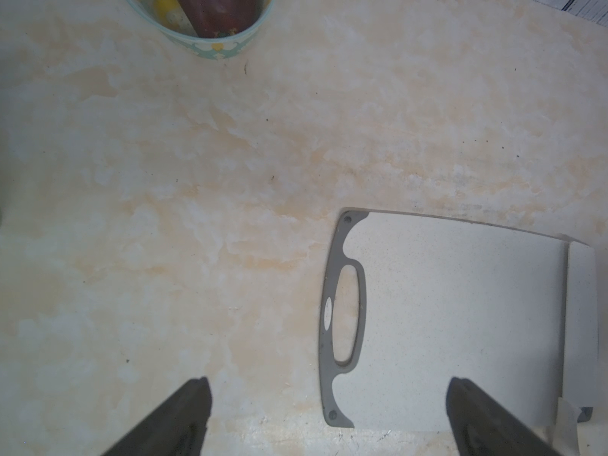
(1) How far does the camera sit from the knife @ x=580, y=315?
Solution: 28.6 centimetres
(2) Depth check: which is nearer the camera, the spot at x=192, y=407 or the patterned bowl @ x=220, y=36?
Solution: The spot at x=192, y=407
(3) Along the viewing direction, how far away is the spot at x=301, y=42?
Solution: 27.1 centimetres
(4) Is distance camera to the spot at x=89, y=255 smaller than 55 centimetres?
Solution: Yep
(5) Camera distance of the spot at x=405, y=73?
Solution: 28.7 centimetres
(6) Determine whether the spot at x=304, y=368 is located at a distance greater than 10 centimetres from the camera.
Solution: Yep
